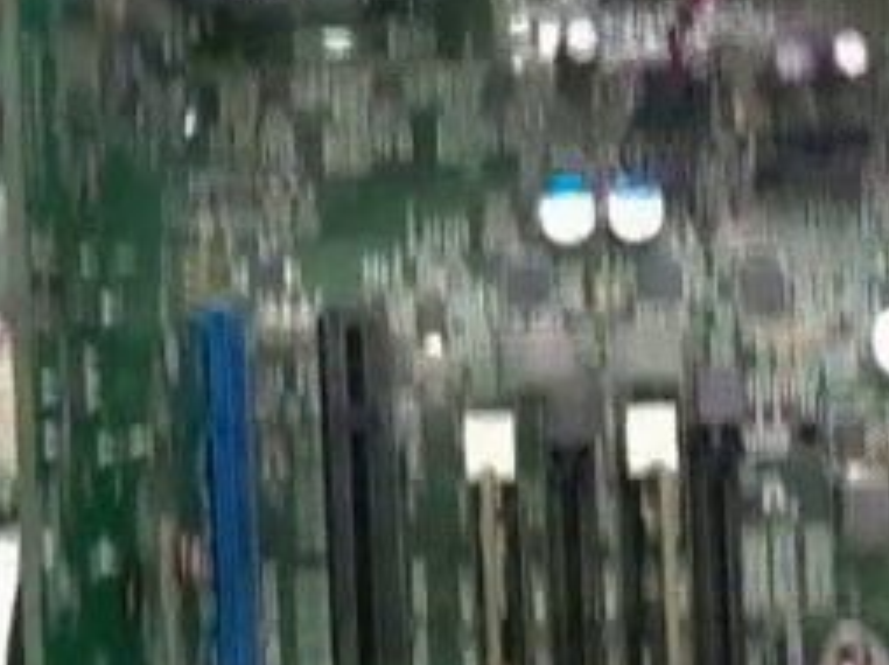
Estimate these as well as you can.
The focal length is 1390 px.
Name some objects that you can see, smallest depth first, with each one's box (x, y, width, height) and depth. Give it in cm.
- blue and white capacitor: [606, 172, 62, 73], 18.9 cm
- blue and white capacitor: [536, 172, 62, 76], 19.1 cm

